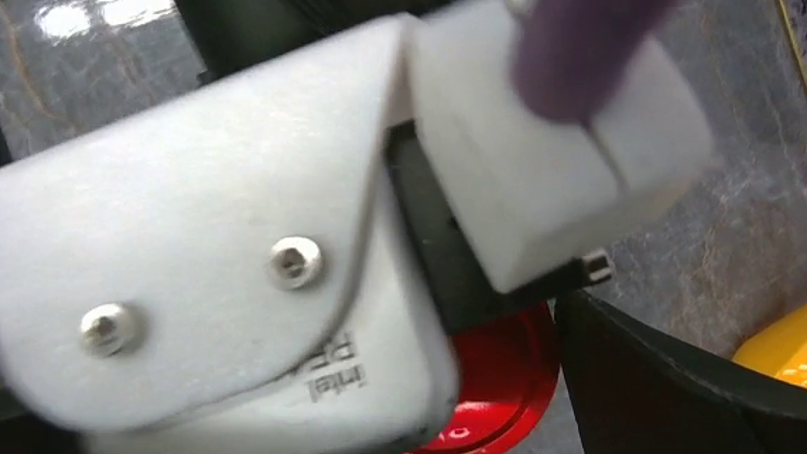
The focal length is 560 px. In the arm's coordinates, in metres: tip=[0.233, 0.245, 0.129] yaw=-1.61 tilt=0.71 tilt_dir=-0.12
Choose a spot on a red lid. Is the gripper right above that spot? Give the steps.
Red lid: pixel (508, 357)
Spot straight below the gripper: (380, 227)
Gap right in the picture ≈ 0.027 m
Gap up in the picture ≈ -0.012 m
Picture right, in the arm's axes = (cos(yaw), sin(yaw)) = (cos(-1.61), sin(-1.61)) = (-0.039, -0.999)
Picture up, in the arm's axes = (-sin(yaw), cos(yaw)) = (0.999, -0.039)
Move = gap right × picture right + gap up × picture up = 0.027 × (-0.039, -0.999) + (-0.012) × (0.999, -0.039) = (-0.013, -0.027) m
Target = tip + move = (0.233, 0.245) + (-0.013, -0.027) = (0.220, 0.218) m
Length of the move = √((-0.013)² + (-0.027)²) = 0.030 m
Lined up (within 0.02 m)? 0.030 ≥ 0.02, so no
